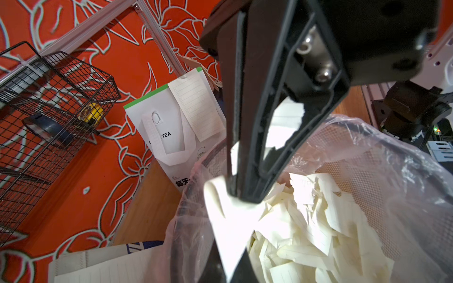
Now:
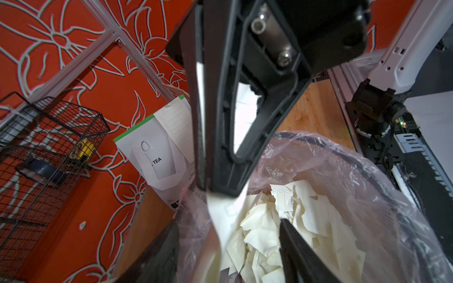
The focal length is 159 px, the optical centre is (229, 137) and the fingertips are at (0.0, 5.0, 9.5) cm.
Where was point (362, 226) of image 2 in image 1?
[403, 232]
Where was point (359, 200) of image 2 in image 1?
[411, 201]
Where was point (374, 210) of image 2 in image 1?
[429, 214]
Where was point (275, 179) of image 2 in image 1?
[297, 168]
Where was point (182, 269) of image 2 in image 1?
[189, 248]
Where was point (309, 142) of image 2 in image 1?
[350, 128]
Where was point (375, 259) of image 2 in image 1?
[409, 269]
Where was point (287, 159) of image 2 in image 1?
[315, 146]
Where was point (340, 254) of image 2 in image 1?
[366, 259]
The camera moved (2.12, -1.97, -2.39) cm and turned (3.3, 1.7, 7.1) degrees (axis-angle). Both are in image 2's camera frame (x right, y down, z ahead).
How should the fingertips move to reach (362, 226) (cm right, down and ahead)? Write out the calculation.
In image 1: (403, 232)
Lens distortion: small
Without the rotation = (403, 232) rotated by (-3.3, -1.7, -7.1) degrees = (409, 219)
Parallax in x = 409 − 362 = 47 px
Pixels from centre = 409 − 229 = 180 px
Depth = (focal length × move right − pixels from centre × move ahead) ÷ parallax = (159 × 2.12 − 180 × (-2.39)) ÷ 47 = (337.08 − (-430.2)) ÷ 47 = 767.28 ÷ 47 = 16.3 cm
Right of the camera ≈ 13.7 cm
Down from the camera ≈ 8.7 cm
Offset = (right, down, depth) − fingertips = (13.7, 8.7, 16.3) − (0.0, 5.0, 9.5) = (13.7, 3.7, 6.8) cm
Between the fingers? no
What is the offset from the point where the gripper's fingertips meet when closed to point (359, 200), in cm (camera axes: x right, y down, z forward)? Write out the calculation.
In image 1: (411, 201)
Lens distortion: small
Without the rotation = (411, 201) rotated by (-3.3, -1.7, -7.1) degrees = (411, 187)
Parallax in x = 411 − 359 = 52 px
Pixels from centre = 411 − 229 = 182 px
Depth = (focal length × move right − pixels from centre × move ahead) ÷ parallax = (159 × 2.12 − 182 × (-2.39)) ÷ 52 = (337.08 − (-434.98)) ÷ 52 = 772.06 ÷ 52 = 14.8 cm
Right of the camera ≈ 12.2 cm
Down from the camera ≈ 5.6 cm
Offset = (right, down, depth) − fingertips = (12.2, 5.6, 14.8) − (0.0, 5.0, 9.5) = (12.2, 0.6, 5.3) cm
Between the fingers? no
